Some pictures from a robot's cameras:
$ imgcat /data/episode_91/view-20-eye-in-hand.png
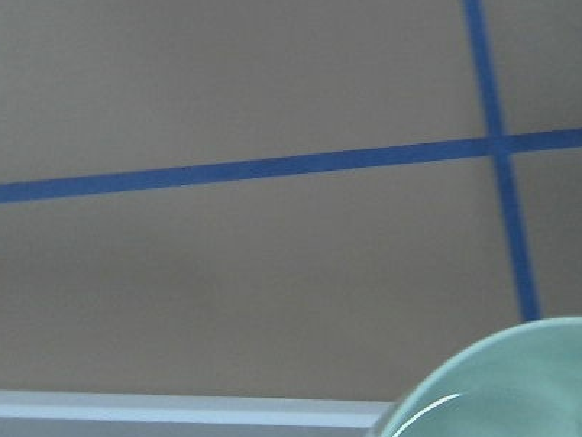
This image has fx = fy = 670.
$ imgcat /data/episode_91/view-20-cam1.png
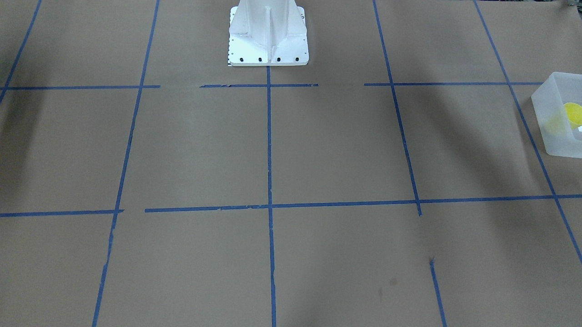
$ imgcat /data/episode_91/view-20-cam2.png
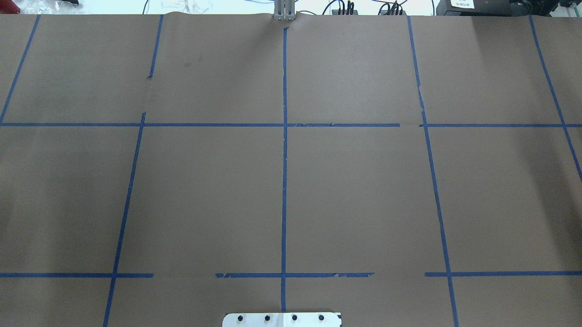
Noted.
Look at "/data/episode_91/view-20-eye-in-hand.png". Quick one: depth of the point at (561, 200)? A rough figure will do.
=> 346 mm.
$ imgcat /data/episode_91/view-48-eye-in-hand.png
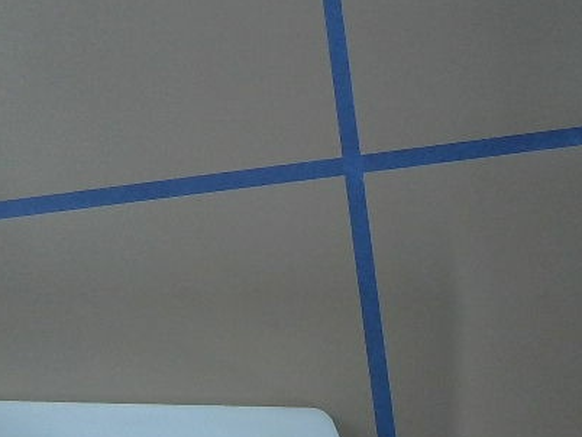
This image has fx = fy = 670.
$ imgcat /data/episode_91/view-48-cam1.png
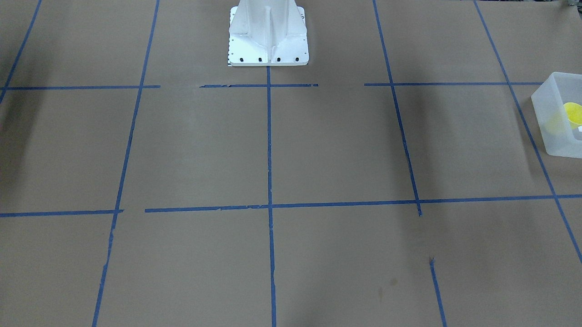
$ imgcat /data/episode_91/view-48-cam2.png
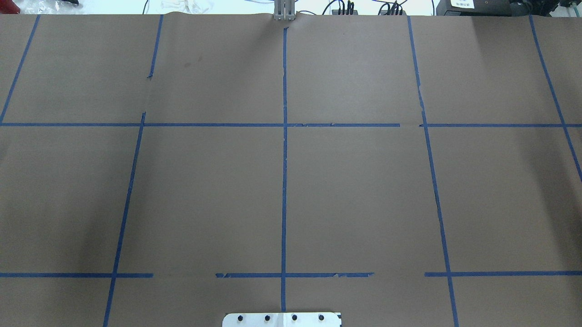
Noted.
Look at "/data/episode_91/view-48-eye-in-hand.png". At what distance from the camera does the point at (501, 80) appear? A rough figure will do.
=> 364 mm.
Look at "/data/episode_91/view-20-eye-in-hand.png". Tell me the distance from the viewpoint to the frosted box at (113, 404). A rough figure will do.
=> 327 mm.
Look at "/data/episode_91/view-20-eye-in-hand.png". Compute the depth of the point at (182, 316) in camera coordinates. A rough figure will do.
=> 335 mm.
